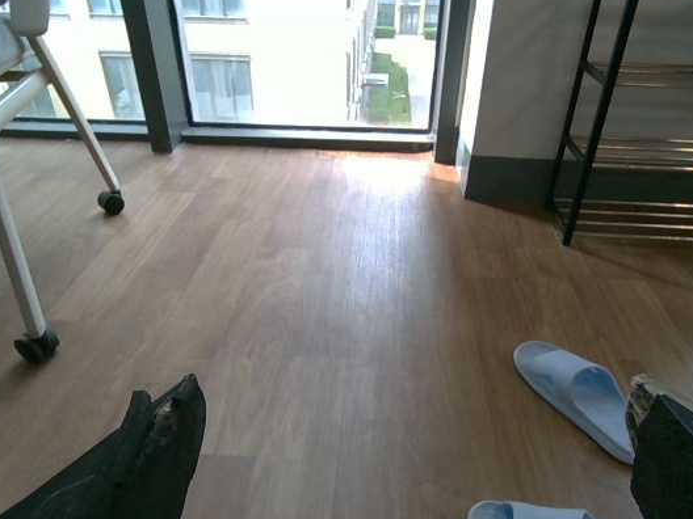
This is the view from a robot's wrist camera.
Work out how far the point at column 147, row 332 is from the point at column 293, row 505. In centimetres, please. 41.9 cm
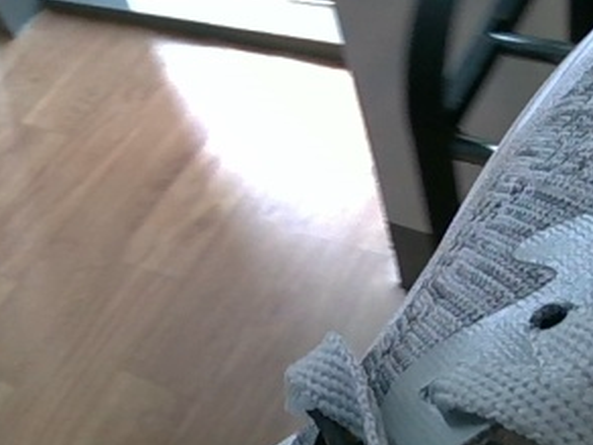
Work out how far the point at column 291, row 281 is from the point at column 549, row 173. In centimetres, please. 93.2 cm
